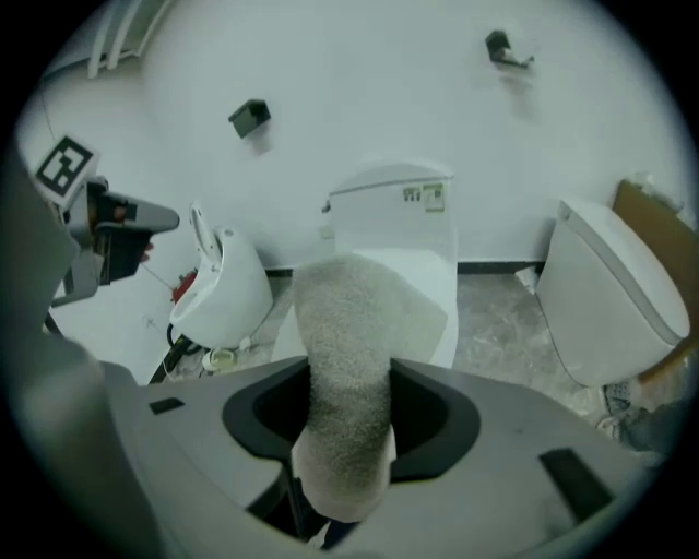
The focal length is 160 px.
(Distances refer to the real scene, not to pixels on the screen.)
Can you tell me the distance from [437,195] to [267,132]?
0.89m

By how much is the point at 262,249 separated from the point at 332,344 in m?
1.38

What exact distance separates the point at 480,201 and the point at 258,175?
119.7cm

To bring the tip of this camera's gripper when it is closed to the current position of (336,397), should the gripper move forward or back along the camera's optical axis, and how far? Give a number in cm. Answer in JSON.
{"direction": "back", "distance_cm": 2.4}

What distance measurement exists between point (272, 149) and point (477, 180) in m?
1.02

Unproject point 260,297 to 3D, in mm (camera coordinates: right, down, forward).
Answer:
(-587, 164, 1005)

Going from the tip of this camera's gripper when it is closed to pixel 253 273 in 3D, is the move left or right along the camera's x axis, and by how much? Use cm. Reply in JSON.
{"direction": "left", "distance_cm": 58.6}

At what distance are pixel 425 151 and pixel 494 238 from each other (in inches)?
22.22

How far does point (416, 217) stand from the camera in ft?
1.44

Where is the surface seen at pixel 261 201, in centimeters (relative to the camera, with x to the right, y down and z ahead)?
(-56.9, -46.5, 94.7)

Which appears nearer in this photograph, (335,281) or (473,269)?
(335,281)

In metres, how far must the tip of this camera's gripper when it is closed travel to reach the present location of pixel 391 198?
0.44

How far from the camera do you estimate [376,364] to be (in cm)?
9.0

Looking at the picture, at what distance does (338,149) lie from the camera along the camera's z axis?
0.65 m

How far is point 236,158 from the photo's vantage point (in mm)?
771

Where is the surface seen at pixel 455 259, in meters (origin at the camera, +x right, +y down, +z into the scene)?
(0.314, -0.040, 0.432)

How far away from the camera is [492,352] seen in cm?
52.5

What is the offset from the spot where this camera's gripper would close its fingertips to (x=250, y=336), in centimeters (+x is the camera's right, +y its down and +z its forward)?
(-63.7, 36.7, 83.5)

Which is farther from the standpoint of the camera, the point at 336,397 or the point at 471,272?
the point at 471,272

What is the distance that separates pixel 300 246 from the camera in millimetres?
1115

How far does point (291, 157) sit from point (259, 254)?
882mm

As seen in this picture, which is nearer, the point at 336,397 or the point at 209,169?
the point at 336,397

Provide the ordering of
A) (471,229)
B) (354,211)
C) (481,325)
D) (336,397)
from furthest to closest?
(471,229)
(481,325)
(354,211)
(336,397)

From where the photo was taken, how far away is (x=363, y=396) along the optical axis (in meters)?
0.08

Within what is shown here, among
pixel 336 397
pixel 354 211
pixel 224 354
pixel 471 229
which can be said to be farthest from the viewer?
pixel 224 354

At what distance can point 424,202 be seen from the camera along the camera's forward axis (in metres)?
0.40

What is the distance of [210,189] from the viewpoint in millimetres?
971
